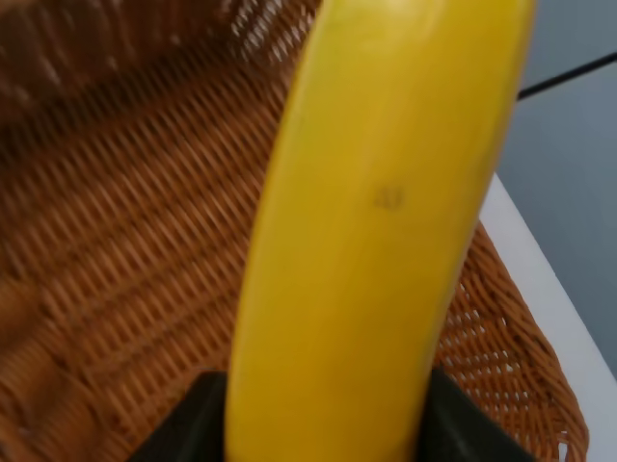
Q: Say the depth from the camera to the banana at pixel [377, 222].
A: 7.5 centimeters
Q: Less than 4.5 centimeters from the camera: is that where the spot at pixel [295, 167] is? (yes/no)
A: No
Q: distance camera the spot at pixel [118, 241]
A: 24.5 centimeters
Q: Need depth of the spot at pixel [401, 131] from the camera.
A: 7.3 centimeters
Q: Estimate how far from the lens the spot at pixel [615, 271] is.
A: 48.8 centimeters
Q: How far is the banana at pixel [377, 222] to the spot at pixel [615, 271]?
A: 48.3 centimeters
